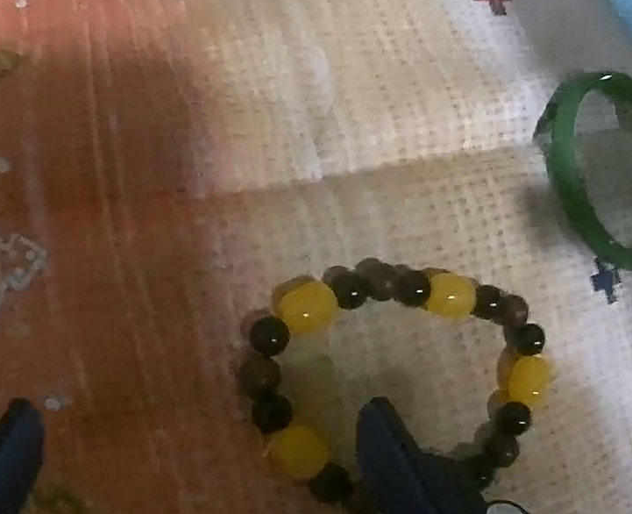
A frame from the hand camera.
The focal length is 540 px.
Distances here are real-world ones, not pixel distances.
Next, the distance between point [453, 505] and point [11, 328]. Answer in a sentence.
The real-world distance between point [453, 505] and point [11, 328] is approximately 4.2 inches.

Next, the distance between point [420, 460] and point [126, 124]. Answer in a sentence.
The real-world distance between point [420, 460] and point [126, 124] is approximately 4.5 inches.

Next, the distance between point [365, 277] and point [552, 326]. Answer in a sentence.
The real-world distance between point [365, 277] and point [552, 326] is approximately 2.5 inches.

